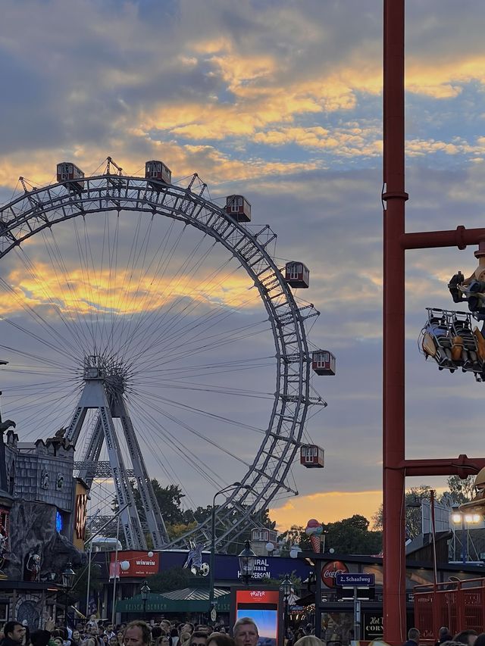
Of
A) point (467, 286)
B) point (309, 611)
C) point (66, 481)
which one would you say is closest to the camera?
point (467, 286)

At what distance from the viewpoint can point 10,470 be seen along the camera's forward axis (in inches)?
2142

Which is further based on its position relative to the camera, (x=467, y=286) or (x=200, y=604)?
(x=200, y=604)

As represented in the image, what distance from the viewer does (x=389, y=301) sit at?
58.1ft

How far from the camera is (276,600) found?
20.4 metres

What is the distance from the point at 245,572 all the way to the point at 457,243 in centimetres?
2387

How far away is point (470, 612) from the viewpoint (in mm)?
16094

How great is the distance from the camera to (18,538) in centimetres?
5172

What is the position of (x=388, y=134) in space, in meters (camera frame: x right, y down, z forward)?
(2.43, -3.14, 18.31)

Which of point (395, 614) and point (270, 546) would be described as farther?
point (270, 546)

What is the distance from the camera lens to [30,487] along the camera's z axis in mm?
57969

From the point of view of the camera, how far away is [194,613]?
245ft

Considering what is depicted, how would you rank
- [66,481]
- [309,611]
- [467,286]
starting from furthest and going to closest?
[66,481], [309,611], [467,286]

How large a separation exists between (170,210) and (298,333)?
10.8m

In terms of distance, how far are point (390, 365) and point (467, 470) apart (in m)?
2.02

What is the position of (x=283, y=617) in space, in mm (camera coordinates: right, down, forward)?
(756, 5497, 20516)

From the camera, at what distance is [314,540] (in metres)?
74.4

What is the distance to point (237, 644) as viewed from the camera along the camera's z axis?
336 inches

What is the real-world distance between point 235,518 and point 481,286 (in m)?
58.1

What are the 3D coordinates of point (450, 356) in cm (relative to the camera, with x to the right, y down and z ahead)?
(316, 51, 1670)

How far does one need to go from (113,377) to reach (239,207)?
13.0 meters

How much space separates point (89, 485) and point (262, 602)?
5169 centimetres

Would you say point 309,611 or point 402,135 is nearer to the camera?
point 402,135
